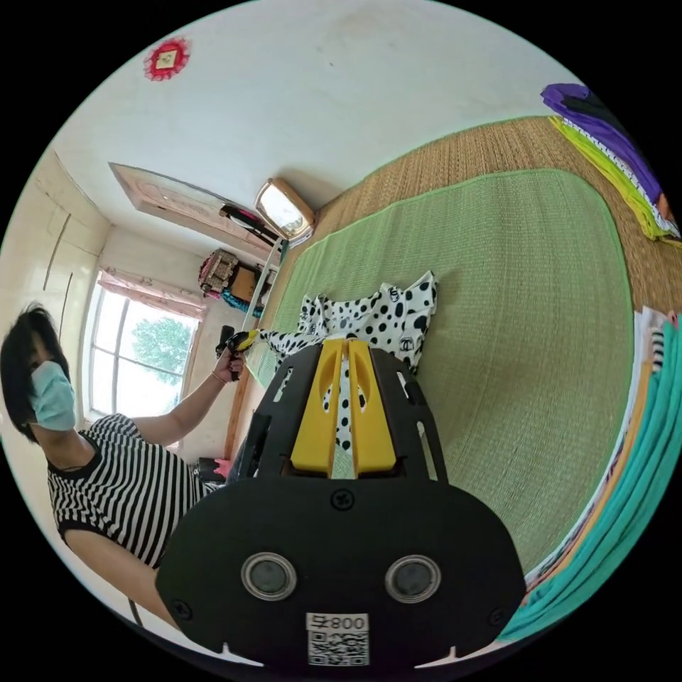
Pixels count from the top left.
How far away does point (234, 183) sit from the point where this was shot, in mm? ~830 millimetres
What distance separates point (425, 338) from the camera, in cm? ~33.7 centimetres
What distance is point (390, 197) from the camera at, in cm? ~51.8 centimetres
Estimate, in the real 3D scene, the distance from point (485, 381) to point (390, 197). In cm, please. ~59.1 centimetres
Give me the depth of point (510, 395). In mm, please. ~206 millimetres
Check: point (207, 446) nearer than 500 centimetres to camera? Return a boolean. True
